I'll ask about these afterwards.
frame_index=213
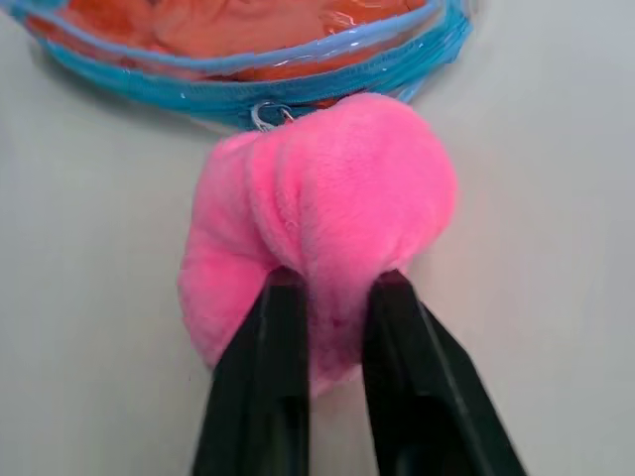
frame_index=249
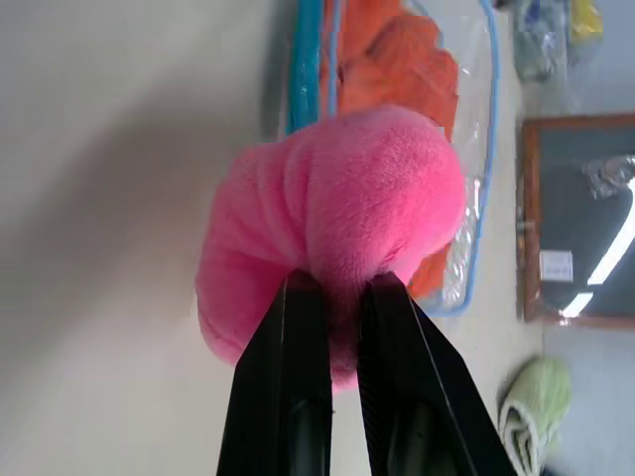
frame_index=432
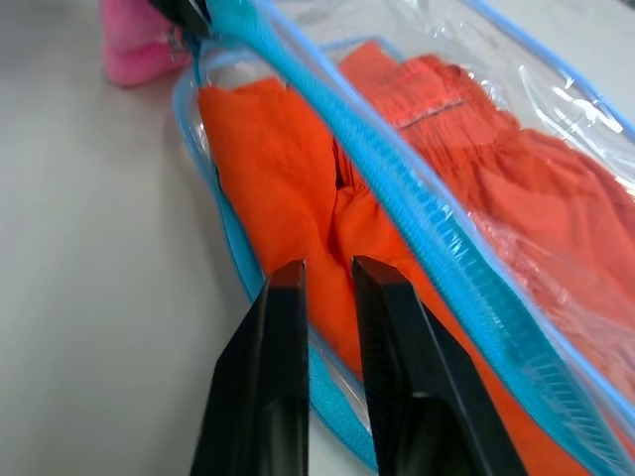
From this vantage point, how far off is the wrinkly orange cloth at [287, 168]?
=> about 5.5 inches
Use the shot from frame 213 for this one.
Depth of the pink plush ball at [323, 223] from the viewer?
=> about 3.1 inches
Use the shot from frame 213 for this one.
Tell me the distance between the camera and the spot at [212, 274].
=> about 3.8 inches
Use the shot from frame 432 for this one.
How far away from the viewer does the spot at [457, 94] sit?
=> about 7.9 inches
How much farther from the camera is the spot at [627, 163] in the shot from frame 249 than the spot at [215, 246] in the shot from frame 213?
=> 17.3 inches
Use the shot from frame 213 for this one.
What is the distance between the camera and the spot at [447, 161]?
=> about 3.9 inches
